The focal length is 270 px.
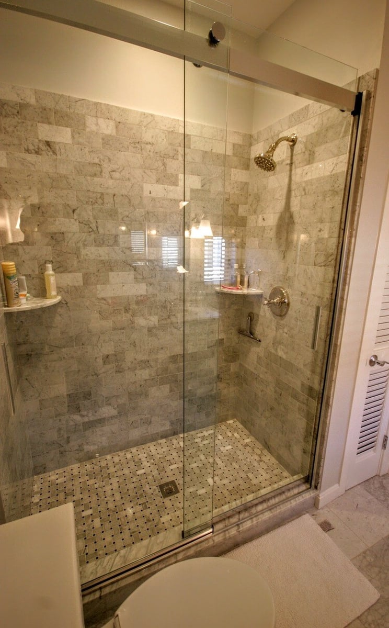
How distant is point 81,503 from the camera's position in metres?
1.68

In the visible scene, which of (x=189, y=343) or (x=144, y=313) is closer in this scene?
(x=189, y=343)

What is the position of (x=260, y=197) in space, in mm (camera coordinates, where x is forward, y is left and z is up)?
(2035, -489, 871)

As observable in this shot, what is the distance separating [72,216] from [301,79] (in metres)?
1.37

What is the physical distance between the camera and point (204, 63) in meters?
1.10

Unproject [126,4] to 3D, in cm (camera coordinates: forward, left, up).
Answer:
(150, 38, 170)

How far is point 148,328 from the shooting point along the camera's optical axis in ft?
6.55

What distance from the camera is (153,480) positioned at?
1.86 m

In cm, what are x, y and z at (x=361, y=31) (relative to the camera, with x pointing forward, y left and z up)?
(126, -77, 130)

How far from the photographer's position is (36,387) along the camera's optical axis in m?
1.76

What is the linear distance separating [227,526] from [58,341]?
4.74ft

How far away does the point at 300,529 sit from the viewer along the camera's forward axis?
155 centimetres

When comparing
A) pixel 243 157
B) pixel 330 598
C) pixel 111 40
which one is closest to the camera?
pixel 330 598

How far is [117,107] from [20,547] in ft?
6.65

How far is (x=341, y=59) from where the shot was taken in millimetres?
1364

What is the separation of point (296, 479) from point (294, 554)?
0.40 metres

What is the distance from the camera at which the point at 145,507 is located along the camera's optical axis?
1.67 m

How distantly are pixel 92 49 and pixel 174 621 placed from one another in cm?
254

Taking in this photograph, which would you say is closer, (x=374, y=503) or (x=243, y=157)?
(x=374, y=503)

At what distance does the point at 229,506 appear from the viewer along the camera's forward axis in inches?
60.2

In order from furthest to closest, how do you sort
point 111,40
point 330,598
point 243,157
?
point 243,157 → point 111,40 → point 330,598

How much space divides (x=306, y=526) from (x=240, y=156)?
2468 millimetres

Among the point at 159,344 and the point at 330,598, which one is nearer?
the point at 330,598
